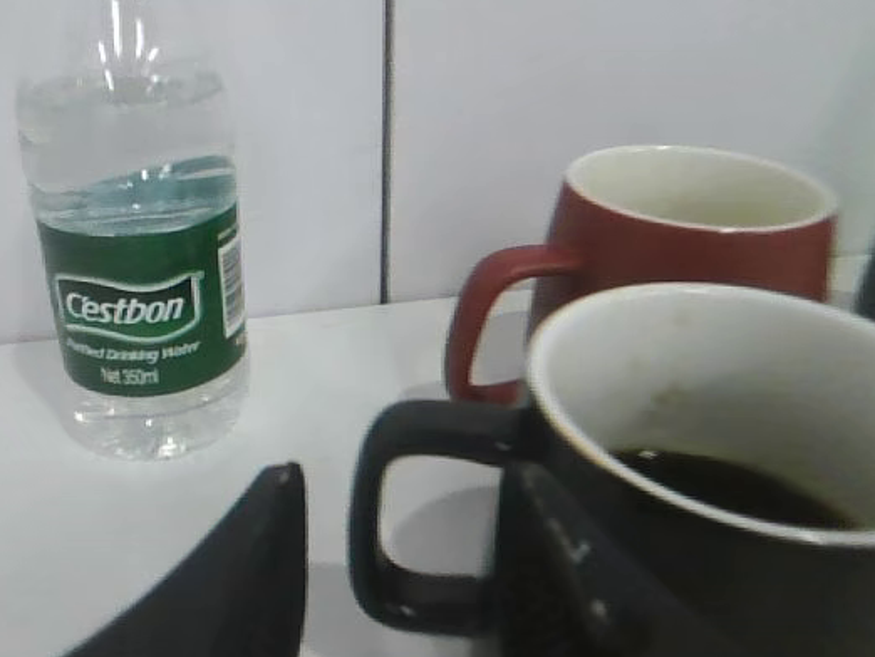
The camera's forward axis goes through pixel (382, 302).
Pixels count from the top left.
Input: State the position of the bottle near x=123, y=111 relative to the fingertips of the gripper as x, y, z values in mm, with the camera axes being x right, y down, z forward.
Output: -71, -85, 99
Input: Along the camera's axes (x right, y down, z forward), how many mm is the cup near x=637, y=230 from the gripper's fingertips in x, in y, and in z? Make each value positive if it lies on that axis's positive side of the fingertips.
Output: 67, -54, 107
